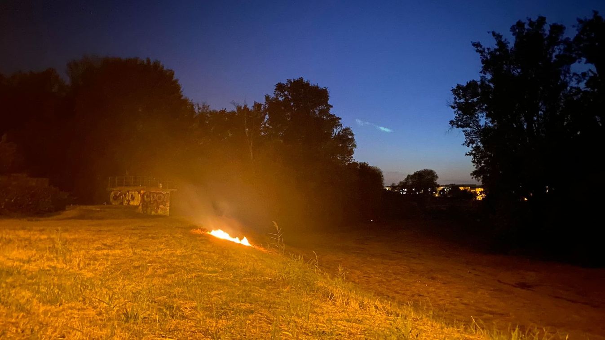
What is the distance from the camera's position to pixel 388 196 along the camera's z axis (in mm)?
66312

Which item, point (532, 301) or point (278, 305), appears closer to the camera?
point (278, 305)

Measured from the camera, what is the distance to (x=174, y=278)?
9.68 metres

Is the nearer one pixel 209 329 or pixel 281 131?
pixel 209 329

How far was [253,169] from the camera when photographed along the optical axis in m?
44.4

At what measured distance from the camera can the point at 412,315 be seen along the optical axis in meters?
8.21

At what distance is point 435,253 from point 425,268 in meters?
7.35

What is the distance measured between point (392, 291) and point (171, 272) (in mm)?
6658

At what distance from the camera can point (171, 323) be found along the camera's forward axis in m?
6.42

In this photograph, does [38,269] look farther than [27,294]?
Yes

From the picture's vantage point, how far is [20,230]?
626 inches

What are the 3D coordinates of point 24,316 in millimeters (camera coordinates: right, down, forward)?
(-3756, 1984, 6062)

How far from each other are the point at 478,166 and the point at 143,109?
98.5 ft

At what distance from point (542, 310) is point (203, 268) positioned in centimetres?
913

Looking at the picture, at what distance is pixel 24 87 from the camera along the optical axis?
39.4 m

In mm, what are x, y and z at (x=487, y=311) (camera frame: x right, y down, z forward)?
(4794, 3650, 11578)

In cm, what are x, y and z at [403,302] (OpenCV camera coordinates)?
(263, 346, 1166)

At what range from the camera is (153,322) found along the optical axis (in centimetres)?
637

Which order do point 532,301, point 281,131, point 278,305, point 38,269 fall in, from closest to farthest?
point 278,305 → point 38,269 → point 532,301 → point 281,131

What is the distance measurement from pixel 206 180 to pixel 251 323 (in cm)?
4050

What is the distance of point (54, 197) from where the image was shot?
84.1ft

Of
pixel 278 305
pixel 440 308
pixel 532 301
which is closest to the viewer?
pixel 278 305

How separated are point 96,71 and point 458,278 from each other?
1485 inches
